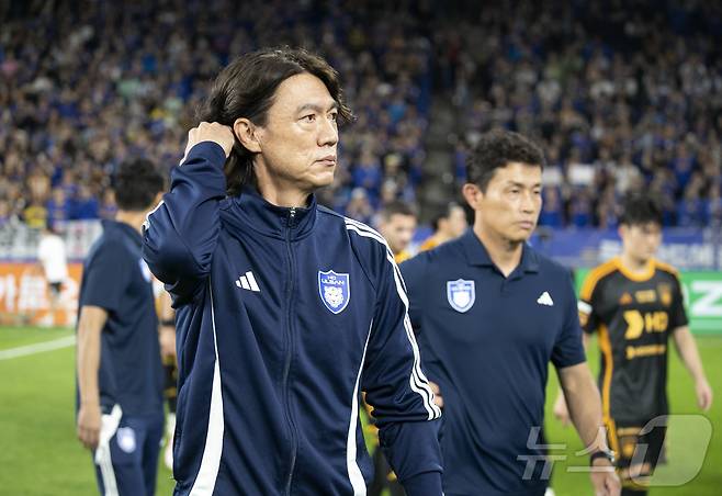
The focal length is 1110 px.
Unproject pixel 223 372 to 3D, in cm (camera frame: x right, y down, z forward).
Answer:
(-35, 32, 285)

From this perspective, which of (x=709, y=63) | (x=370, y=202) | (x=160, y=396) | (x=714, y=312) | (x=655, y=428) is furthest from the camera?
(x=709, y=63)

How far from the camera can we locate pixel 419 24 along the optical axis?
3338 cm

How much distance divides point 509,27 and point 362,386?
30.2 meters

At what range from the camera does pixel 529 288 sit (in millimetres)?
4785

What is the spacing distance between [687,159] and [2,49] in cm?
2013

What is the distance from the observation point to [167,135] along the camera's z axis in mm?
27562

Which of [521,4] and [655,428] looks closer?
[655,428]

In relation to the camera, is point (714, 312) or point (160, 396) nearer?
point (160, 396)

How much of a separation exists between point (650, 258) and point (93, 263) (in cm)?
392

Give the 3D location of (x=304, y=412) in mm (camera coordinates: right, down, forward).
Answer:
(-147, 426, 2875)

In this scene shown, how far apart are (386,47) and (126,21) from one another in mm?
8328

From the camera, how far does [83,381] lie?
534 cm

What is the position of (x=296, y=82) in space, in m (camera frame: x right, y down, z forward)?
(-0.17, -0.44, 2.98)

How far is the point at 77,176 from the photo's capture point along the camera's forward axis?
2595cm

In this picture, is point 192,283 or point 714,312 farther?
point 714,312

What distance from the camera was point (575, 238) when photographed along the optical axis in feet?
68.5

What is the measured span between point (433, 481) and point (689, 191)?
22.1m

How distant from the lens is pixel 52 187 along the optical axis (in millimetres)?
26297

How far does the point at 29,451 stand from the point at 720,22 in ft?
87.8

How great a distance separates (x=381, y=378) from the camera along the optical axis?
10.2ft

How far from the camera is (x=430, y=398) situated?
124 inches

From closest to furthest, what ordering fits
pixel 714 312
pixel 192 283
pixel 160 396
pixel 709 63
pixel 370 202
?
pixel 192 283
pixel 160 396
pixel 714 312
pixel 370 202
pixel 709 63
